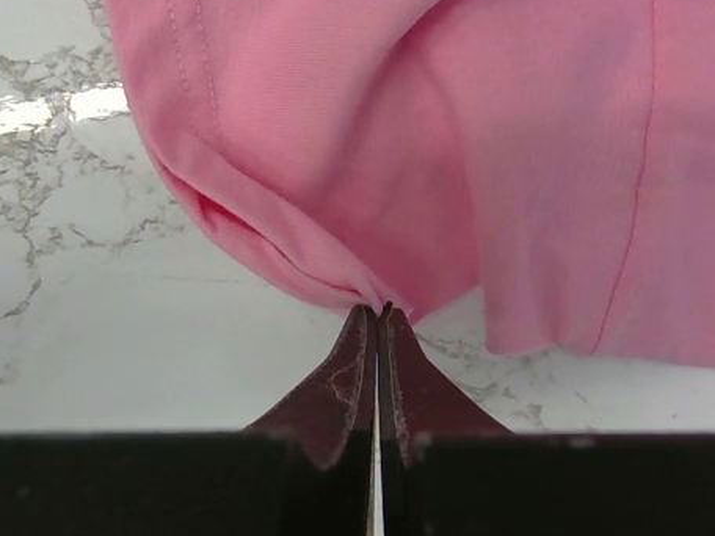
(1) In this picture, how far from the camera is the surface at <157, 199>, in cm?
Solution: It's roughly 17.1 cm from the lens.
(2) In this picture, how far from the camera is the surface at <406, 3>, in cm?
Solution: It's roughly 14.5 cm from the lens.
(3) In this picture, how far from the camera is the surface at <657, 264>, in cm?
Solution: It's roughly 17.4 cm from the lens.
